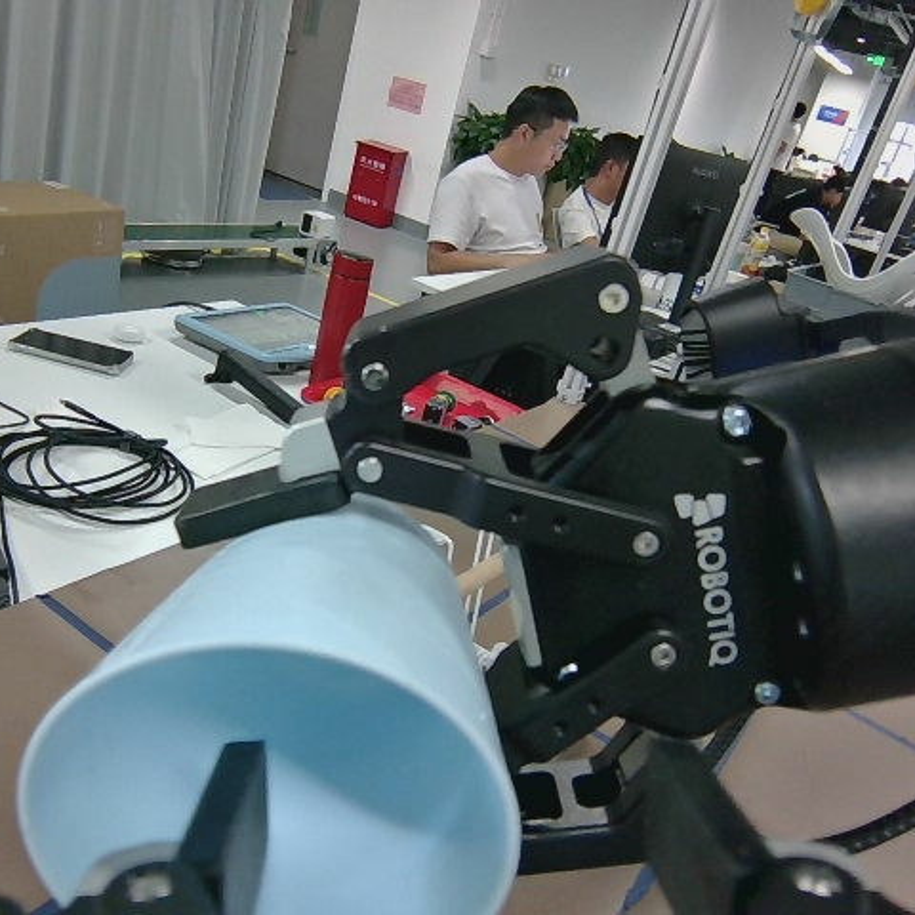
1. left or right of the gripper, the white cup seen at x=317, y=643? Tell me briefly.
To grasp the white cup seen at x=317, y=643, the jaws have to slide left.
